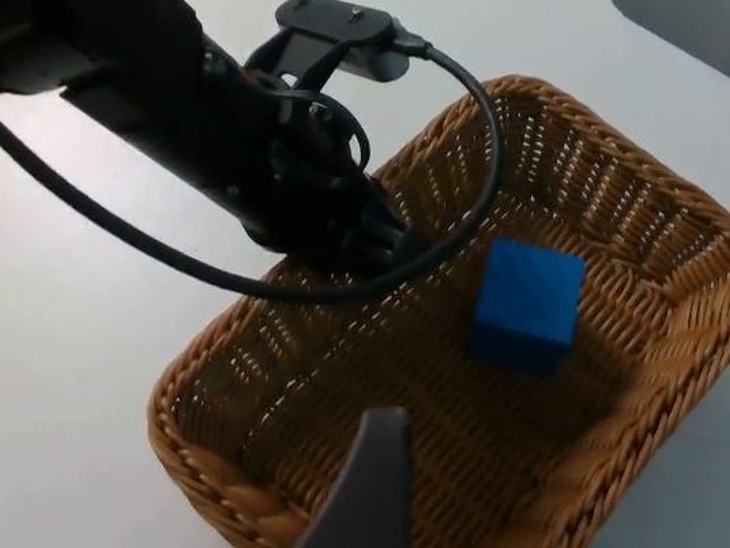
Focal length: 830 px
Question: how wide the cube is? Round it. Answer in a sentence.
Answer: It's about 5 cm across.

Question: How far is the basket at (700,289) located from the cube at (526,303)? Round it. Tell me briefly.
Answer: roughly 11 cm

